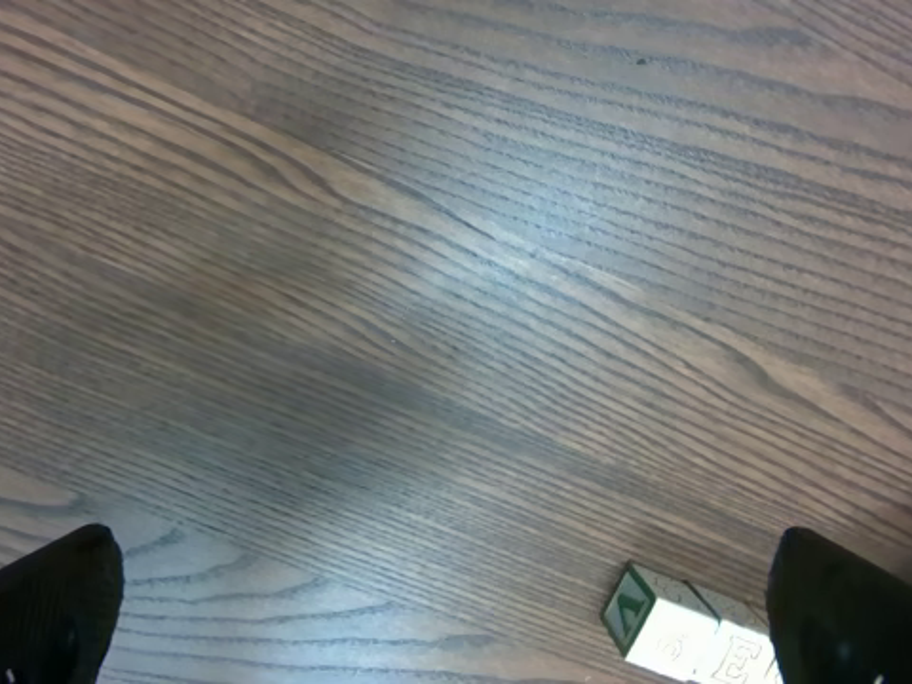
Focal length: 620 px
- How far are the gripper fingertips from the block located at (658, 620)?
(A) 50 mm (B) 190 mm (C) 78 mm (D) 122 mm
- (B) 190 mm
